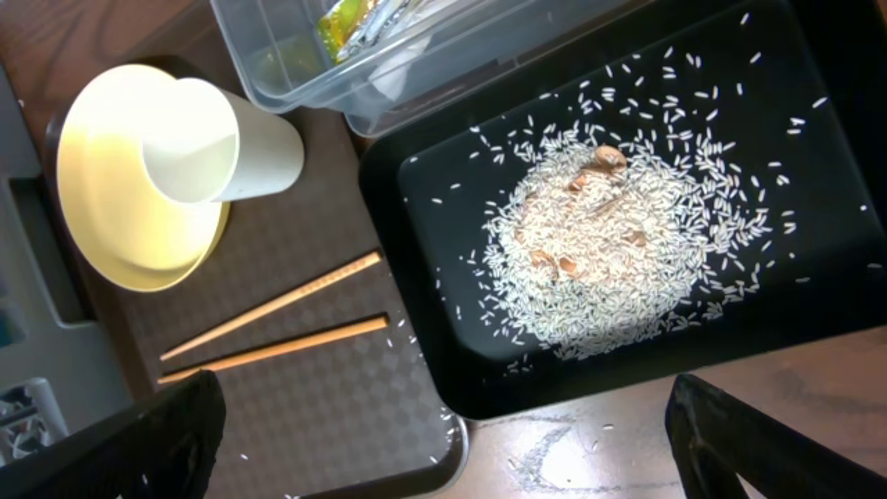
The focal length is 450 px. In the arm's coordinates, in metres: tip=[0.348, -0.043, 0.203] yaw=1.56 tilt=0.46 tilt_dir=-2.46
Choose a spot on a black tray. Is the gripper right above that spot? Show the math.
Black tray: at (821, 43)
Where the gripper would land: (537, 276)
Gap right in the picture ≈ 0.144 m
Gap up in the picture ≈ 0.131 m
Picture right, in the arm's axes = (cos(yaw), sin(yaw)) = (cos(1.56), sin(1.56)) = (0.011, 1.000)
Picture up, in the arm's axes = (-sin(yaw), cos(yaw)) = (-1.000, 0.011)
Move = gap right * picture right + gap up * picture up = 0.144 * (0.011, 1.000) + 0.131 * (-1.000, 0.011) = (-0.129, 0.145) m
New position = tip + move = (0.348, -0.043) + (-0.129, 0.145) = (0.219, 0.102) m
Length of the move = sqrt((-0.129)^2 + 0.145^2) = 0.194 m
Lined up (within 0.02 m)? 0.194 >= 0.02, so no
